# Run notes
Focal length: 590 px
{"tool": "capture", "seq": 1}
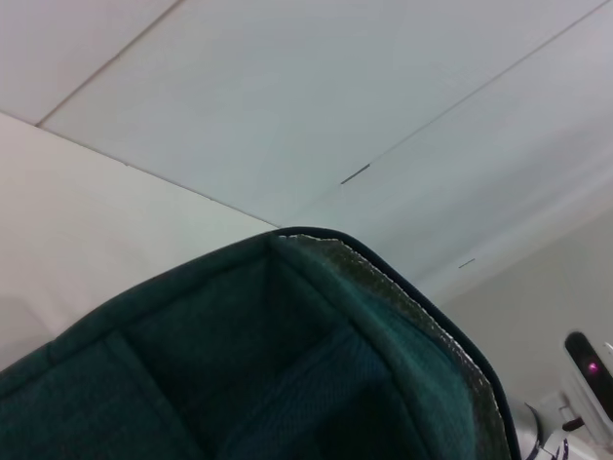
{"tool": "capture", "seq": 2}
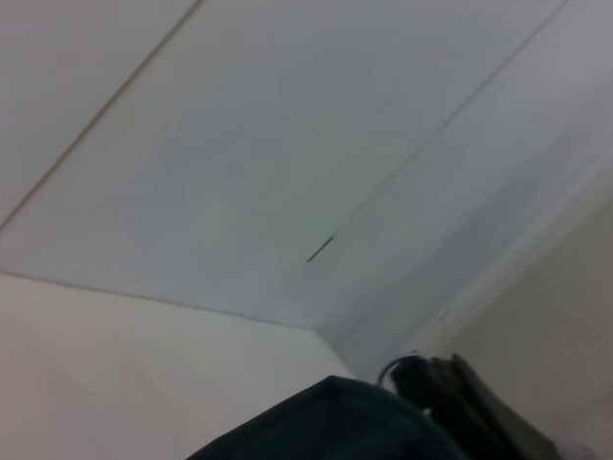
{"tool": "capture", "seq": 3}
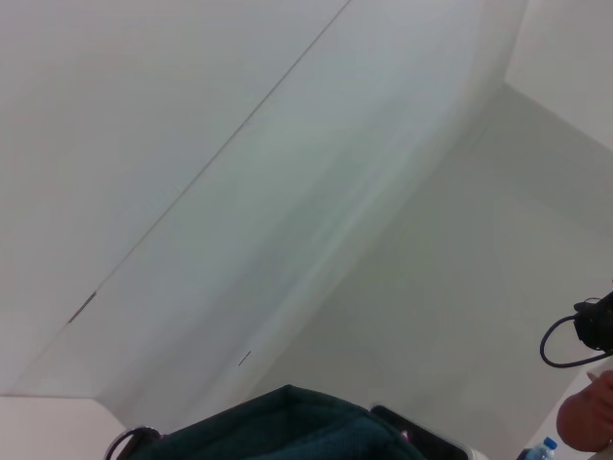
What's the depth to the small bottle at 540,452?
Maybe 60.4 inches.

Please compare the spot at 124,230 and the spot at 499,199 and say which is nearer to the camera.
the spot at 124,230

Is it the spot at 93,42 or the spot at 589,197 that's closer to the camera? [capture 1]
the spot at 93,42

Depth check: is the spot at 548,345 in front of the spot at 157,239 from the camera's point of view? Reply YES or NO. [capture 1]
NO

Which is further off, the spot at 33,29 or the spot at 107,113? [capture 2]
The spot at 107,113 is the farther one.

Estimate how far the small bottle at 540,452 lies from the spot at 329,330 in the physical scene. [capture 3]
The distance is about 24.2 inches.

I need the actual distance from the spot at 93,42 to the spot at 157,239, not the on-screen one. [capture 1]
About 6.7 inches.

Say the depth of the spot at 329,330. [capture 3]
It's about 63.6 inches away.

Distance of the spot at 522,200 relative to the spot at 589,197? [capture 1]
11.2 inches or so.

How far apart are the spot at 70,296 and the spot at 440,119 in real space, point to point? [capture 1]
~18.9 inches

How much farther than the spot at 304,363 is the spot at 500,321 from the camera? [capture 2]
That's about 30.9 inches.

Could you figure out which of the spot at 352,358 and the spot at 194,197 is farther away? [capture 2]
It's the spot at 352,358.

